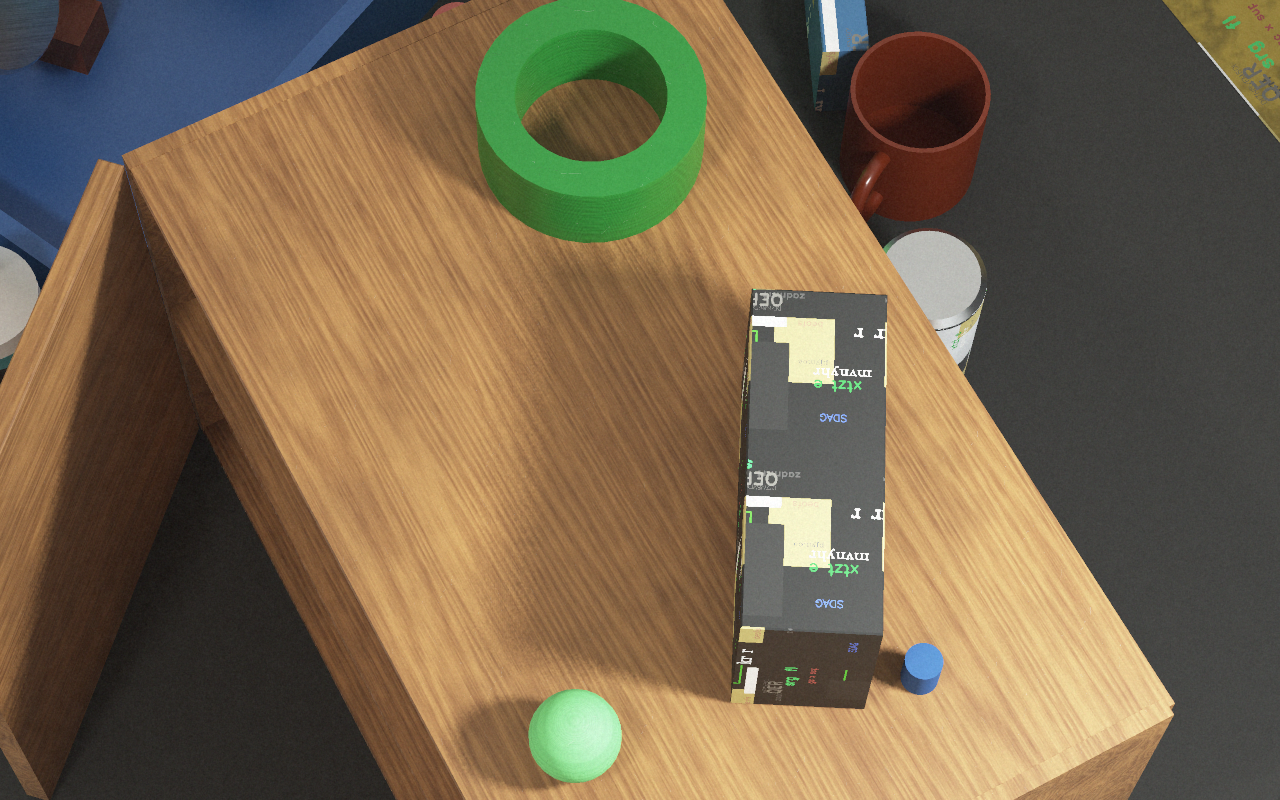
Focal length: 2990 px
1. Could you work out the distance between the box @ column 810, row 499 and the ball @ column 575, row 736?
~0.15 meters.
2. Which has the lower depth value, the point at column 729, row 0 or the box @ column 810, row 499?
The box @ column 810, row 499.
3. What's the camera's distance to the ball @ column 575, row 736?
~1.35 meters.
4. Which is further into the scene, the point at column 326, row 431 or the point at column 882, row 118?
The point at column 882, row 118.
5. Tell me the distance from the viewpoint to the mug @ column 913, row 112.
~1.91 meters.
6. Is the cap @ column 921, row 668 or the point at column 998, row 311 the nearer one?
The cap @ column 921, row 668.
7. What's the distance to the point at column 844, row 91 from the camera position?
~1.89 meters.
